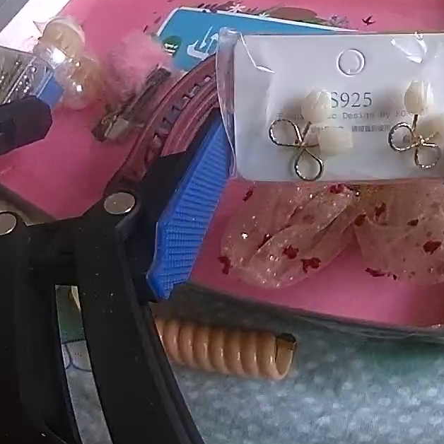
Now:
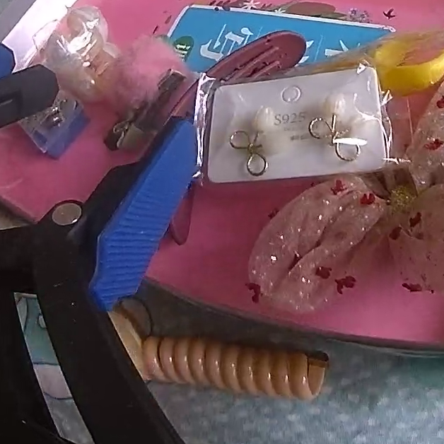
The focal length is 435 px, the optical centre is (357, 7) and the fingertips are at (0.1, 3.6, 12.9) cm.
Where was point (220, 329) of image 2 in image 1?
[193, 310]
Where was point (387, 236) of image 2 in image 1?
[353, 223]
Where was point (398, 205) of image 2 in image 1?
[365, 196]
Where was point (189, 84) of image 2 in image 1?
[176, 80]
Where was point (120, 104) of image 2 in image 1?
[110, 96]
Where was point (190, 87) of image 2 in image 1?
[177, 83]
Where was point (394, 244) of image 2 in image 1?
[359, 230]
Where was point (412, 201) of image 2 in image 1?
[378, 192]
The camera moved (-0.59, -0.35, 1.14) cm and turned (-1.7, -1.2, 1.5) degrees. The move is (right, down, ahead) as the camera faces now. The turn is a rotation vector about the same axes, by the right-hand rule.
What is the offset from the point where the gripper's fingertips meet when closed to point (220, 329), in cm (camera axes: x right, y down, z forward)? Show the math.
Match in image 1: (193, 310)
Lens distortion: too large to triangulate
Depth by eye ≈ 11.4 cm
Right of the camera ≈ -4.7 cm
Down from the camera ≈ 11.1 cm
Offset = (right, down, depth) - fingertips = (-4.7, 11.1, 11.4) - (0.1, 3.6, 12.9) = (-4.8, 7.5, -1.5) cm
Between the fingers? no
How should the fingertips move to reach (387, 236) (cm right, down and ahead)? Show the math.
Match in image 1: (353, 223)
Lens distortion: too large to triangulate
Depth by eye ≈ 11.9 cm
Right of the camera ≈ 0.9 cm
Down from the camera ≈ 7.0 cm
Offset = (right, down, depth) - fingertips = (0.9, 7.0, 11.9) - (0.1, 3.6, 12.9) = (0.8, 3.4, -1.0) cm
Between the fingers? no
